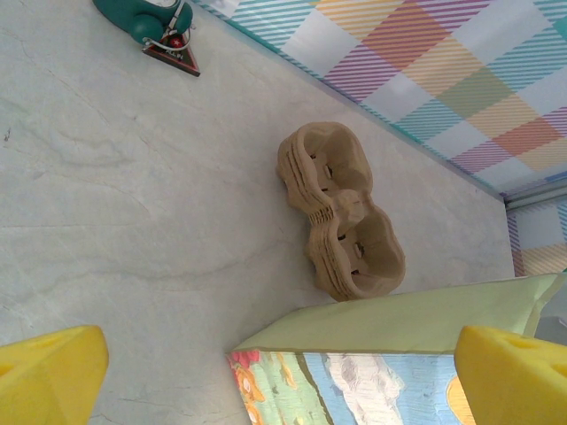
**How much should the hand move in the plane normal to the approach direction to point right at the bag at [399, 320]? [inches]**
Move 3.4 in to the right and 4.1 in down.

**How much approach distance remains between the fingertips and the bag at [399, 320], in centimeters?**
12.1 cm ahead.

